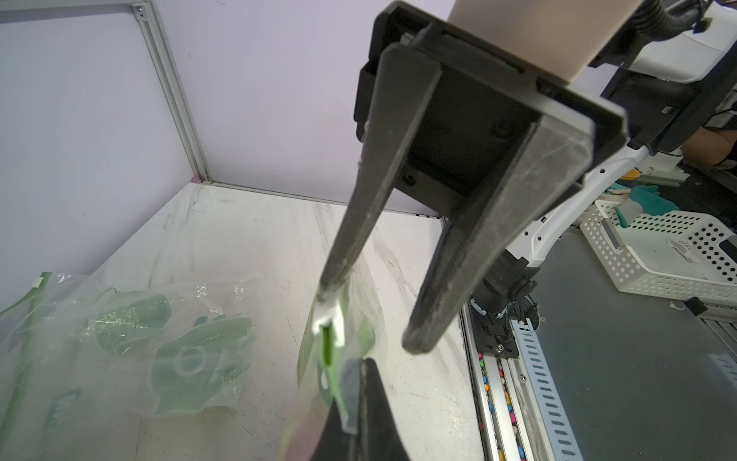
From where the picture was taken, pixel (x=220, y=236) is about 23.4 inches away.
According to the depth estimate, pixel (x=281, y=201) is 27.7 inches from the camera.
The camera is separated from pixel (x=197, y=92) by 25.0 inches.
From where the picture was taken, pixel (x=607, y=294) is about 22.8 inches away.
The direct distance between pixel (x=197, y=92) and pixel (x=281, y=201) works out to 12.4 inches.
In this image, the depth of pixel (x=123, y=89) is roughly 20.7 inches.
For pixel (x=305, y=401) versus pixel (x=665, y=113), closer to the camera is pixel (x=305, y=401).
